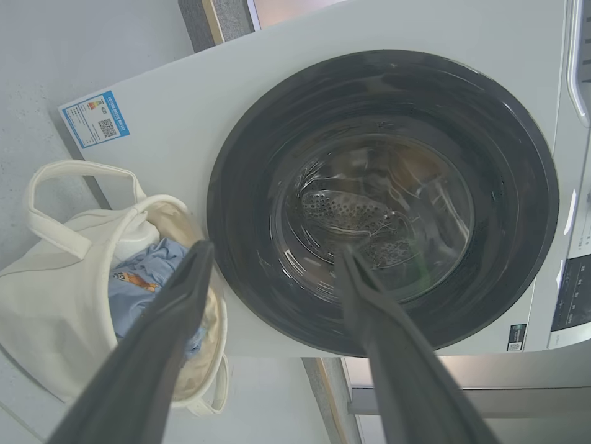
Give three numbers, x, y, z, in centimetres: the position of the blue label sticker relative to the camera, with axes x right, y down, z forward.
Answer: -28.0, -13.6, 45.5
